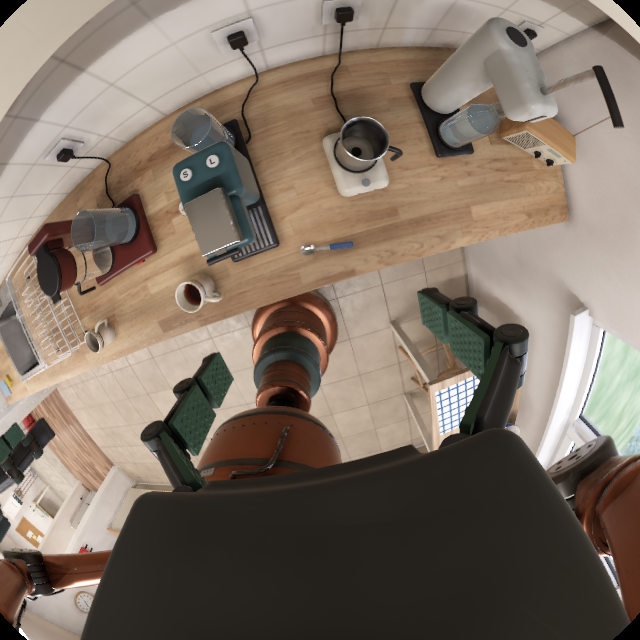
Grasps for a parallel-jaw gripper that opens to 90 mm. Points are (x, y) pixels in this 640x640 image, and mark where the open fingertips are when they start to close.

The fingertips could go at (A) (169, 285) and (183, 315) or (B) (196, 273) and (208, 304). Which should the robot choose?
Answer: B

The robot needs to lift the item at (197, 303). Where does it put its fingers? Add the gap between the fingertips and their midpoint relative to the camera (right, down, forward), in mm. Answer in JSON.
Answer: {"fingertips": [[191, 275], [205, 308]], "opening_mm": 90, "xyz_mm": [-305, -70, 603]}

